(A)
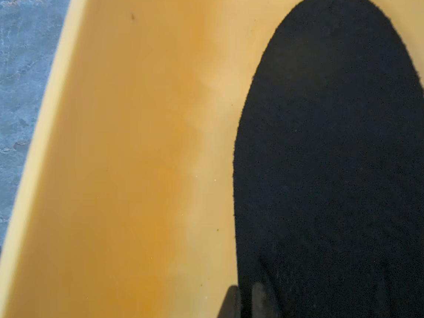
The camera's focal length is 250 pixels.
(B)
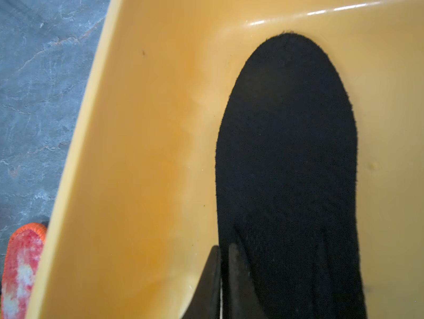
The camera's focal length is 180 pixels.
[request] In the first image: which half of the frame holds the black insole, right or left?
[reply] Right
